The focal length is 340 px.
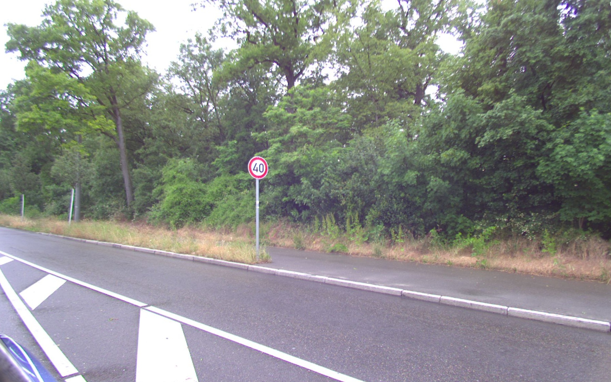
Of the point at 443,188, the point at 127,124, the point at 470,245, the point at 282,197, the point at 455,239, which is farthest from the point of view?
the point at 127,124

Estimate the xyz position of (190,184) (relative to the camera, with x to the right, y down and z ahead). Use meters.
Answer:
(-7.26, -0.39, 21.43)

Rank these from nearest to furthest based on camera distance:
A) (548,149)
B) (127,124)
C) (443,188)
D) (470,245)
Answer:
1. (548,149)
2. (470,245)
3. (443,188)
4. (127,124)

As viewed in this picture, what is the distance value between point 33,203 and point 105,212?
26099 mm

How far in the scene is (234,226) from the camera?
57.5 feet

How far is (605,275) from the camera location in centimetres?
770

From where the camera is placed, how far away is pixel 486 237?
1131 cm

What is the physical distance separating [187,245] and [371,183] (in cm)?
724

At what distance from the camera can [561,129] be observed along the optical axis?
10252 millimetres

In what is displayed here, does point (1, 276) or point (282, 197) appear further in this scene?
point (282, 197)

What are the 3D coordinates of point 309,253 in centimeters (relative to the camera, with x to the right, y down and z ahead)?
(16, 228, 1279)

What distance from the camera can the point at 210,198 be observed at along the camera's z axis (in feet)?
69.2

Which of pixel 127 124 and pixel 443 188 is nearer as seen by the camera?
pixel 443 188

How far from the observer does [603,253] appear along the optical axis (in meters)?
8.98

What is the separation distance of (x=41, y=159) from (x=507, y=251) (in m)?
52.8

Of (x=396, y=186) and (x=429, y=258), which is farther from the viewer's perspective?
(x=396, y=186)

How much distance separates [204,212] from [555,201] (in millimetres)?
17293

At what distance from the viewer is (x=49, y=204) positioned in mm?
44084

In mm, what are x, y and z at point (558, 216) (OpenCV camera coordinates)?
(7514, 729, 10199)

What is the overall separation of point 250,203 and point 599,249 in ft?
44.4

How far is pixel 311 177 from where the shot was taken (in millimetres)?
14644

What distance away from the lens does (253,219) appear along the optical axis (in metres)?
17.1

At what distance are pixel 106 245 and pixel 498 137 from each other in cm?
1414
